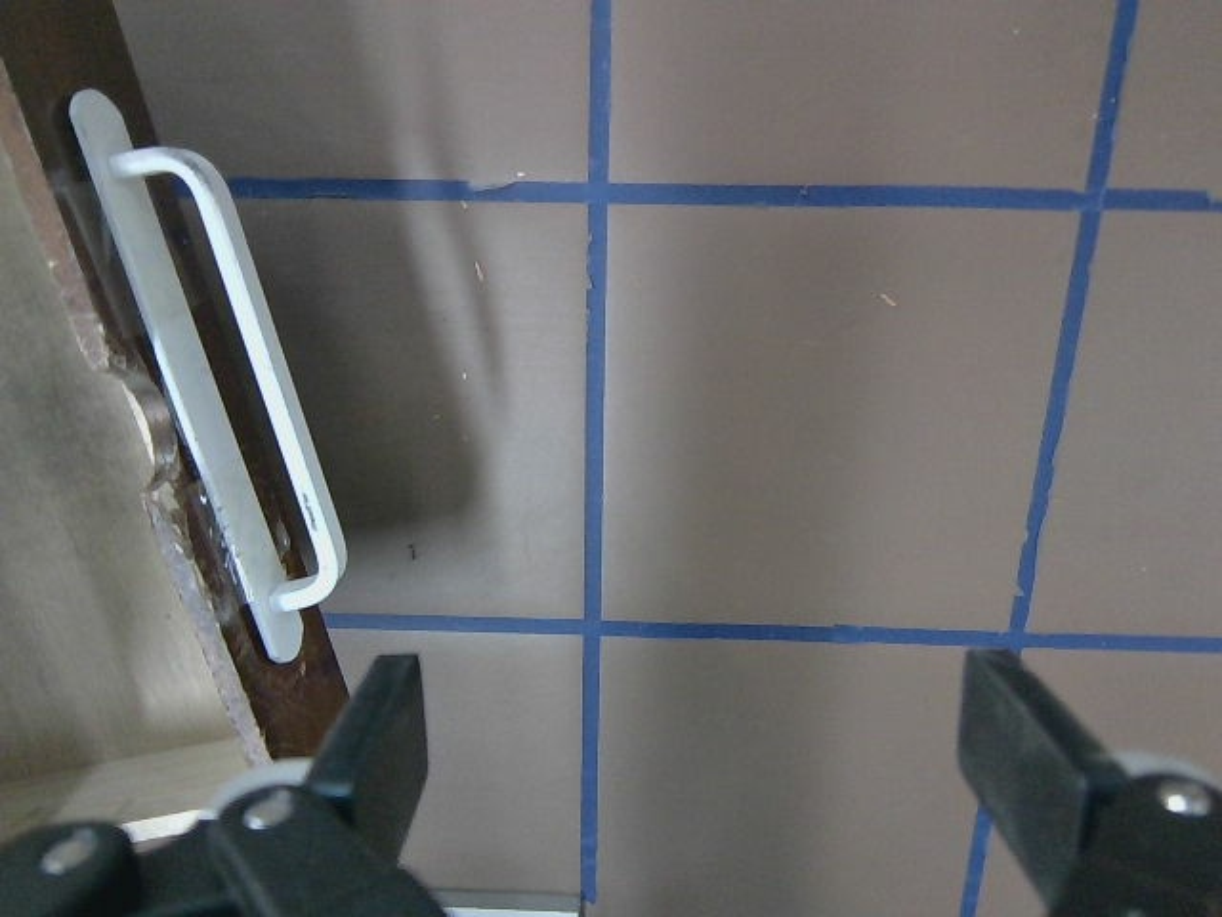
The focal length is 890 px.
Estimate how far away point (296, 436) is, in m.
0.33
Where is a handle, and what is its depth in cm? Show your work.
Pixel: (117, 167)
Edges: (148, 148), (308, 606)
Size in pixels = sqrt((308 - 148)**2 + (606 - 148)**2) = 485 px
Actual size ~ 16.7 cm
Depth = focal length * actual size / size in pixels = 890 * 16.7 / 485 = 30.6 cm
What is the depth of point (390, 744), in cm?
11.8
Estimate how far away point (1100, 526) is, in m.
0.48
